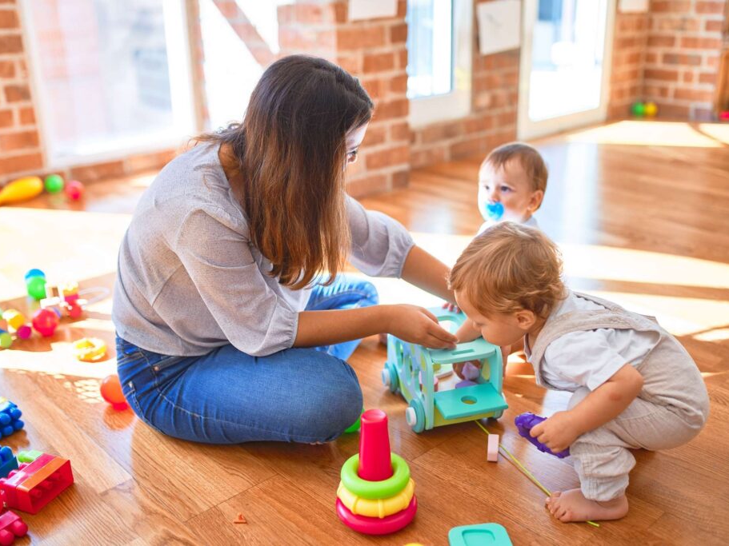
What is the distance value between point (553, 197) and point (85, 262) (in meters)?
1.65

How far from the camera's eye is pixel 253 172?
49.0 inches

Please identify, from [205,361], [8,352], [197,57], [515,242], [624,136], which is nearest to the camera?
[515,242]

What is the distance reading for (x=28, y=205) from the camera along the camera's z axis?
283 cm

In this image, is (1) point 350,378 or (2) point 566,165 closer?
(1) point 350,378

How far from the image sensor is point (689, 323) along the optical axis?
1857 millimetres

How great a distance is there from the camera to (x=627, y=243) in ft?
7.95

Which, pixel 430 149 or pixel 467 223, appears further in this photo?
pixel 430 149

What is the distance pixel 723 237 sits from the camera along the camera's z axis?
2.44 metres

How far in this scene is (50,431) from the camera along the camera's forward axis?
1.47 m

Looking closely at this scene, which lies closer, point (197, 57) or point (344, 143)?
point (344, 143)

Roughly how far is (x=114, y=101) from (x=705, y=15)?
305 cm

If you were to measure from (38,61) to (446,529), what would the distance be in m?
2.48

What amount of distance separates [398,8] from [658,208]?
119 centimetres

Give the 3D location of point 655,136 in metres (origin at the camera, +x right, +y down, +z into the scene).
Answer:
(1.45, -0.68, 3.85)

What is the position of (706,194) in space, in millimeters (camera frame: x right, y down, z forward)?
(1273, -292, 2884)

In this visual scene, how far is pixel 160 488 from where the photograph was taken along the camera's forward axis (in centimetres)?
130

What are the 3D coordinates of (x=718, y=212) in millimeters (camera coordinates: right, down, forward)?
(1229, -211, 2683)

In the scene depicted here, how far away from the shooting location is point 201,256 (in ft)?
4.08

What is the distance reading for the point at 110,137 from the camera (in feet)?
10.8

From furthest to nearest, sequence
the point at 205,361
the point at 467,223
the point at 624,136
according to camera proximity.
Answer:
1. the point at 624,136
2. the point at 467,223
3. the point at 205,361

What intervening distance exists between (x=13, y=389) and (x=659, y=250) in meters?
1.82

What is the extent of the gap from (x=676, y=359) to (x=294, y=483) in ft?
2.14
